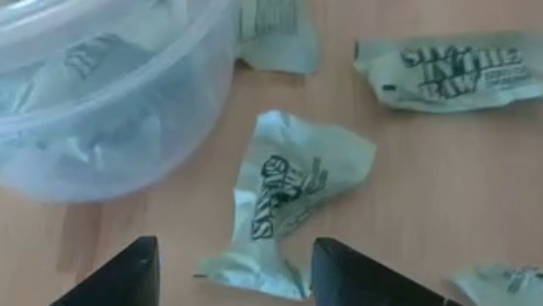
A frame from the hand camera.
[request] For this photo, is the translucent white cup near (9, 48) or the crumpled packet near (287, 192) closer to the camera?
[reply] The translucent white cup
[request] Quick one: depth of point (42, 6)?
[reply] 5.7 cm
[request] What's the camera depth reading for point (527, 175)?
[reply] 14.2 cm
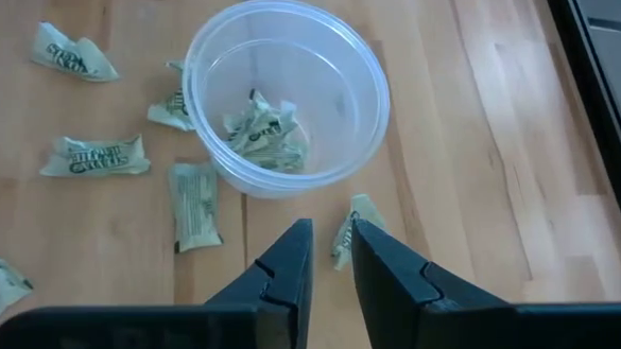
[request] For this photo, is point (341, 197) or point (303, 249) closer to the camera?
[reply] Point (303, 249)
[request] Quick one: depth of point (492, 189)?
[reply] 29.7 cm
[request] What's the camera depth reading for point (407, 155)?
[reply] 28.4 cm
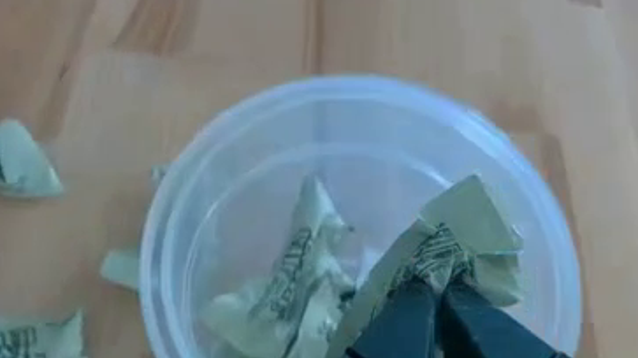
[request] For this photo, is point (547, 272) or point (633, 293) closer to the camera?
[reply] Point (547, 272)
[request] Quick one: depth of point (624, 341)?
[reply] 22.1 cm
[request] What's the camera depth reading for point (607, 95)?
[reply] 28.7 cm
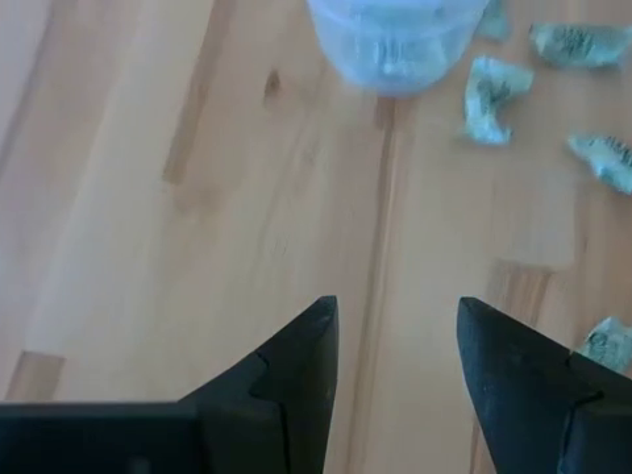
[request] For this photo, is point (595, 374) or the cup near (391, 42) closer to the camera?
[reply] Point (595, 374)
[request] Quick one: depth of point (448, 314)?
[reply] 20.0 cm
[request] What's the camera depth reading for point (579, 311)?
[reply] 19.2 cm
